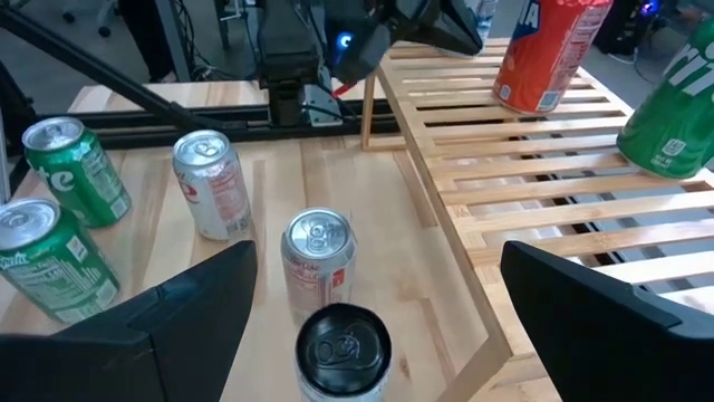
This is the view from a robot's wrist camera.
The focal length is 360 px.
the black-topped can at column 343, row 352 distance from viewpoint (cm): 20
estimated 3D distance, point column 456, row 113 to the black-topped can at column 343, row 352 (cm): 25
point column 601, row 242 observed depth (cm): 25
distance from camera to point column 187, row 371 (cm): 7
